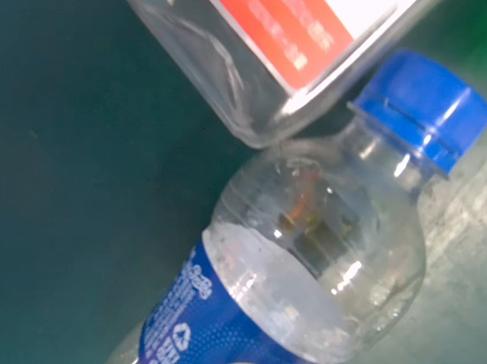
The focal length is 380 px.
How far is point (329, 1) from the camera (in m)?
0.085
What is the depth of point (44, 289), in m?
0.181
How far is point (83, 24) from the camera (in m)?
0.144
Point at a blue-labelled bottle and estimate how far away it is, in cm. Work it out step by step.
Pixel: (298, 282)
Endpoints: (204, 231), (371, 345)
Span in pixels = √((371 − 204)² + (345 − 231)²) = 202 px
Real span ≈ 5.5 cm
Depth = focal length × real span / span in pixels = 380 × 5.5 / 202 = 10.3 cm
